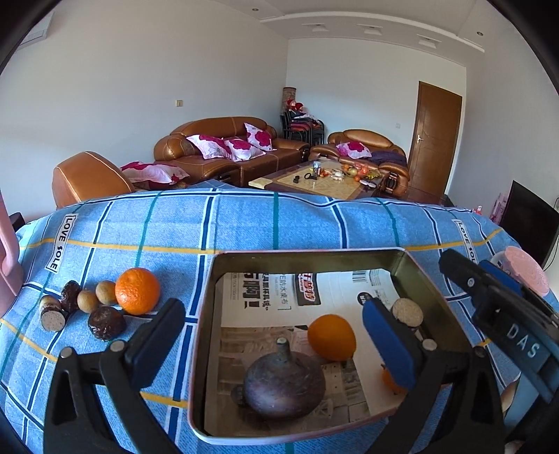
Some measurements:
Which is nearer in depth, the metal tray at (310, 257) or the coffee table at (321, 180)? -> the metal tray
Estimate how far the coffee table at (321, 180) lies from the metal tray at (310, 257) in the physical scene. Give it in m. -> 1.493 m
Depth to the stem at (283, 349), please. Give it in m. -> 0.103 m
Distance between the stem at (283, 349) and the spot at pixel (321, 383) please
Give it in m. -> 0.034 m
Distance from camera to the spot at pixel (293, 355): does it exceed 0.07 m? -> yes
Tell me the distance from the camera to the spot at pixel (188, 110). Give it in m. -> 2.167 m
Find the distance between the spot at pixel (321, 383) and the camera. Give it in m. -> 0.101 m
